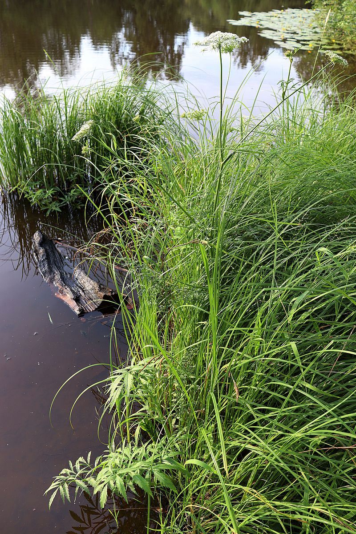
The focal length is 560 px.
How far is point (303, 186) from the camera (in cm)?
169.9
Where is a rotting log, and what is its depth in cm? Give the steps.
Pixel: (72, 280)
Opposite edges: (32, 245), (109, 312)
Apparent span = sqrt((109 - 32)^2 + (312 - 245)^2) = 102 px
Real span ≈ 42.0 cm
Distance from the camera = focal length * real span / apparent span = 560 * 42.0 / 102 = 230.6 cm
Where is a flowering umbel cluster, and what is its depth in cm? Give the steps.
Pixel: (221, 42)
Opposite edges: (194, 43), (248, 40)
Apparent span = sqrt((248 - 194)^2 + (43 - 40)^2) = 54 px
Real span ≈ 13.4 cm
Distance from the camera = focal length * real span / apparent span = 560 * 13.4 / 54 = 139.0 cm
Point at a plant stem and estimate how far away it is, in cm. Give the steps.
Pixel: (221, 104)
Opposite edges: (220, 46), (221, 160)
Apparent span = sqrt((221 - 220)^2 + (160 - 46)^2) = 114 px
Real span ≈ 29.0 cm
Distance from the camera = focal length * real span / apparent span = 560 * 29.0 / 114 = 142.5 cm
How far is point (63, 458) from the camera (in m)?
1.662
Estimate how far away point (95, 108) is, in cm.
282.0
